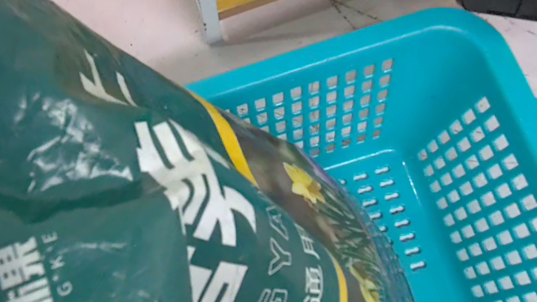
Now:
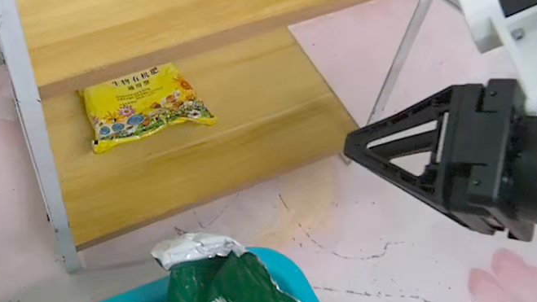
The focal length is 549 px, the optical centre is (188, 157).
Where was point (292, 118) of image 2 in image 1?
out of view
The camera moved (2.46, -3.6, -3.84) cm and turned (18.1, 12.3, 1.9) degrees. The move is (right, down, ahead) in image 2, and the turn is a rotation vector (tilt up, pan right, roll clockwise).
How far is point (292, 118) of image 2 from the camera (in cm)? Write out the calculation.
Match in image 1: out of view, so can't triangulate
Depth by eye ≈ 51.7 cm
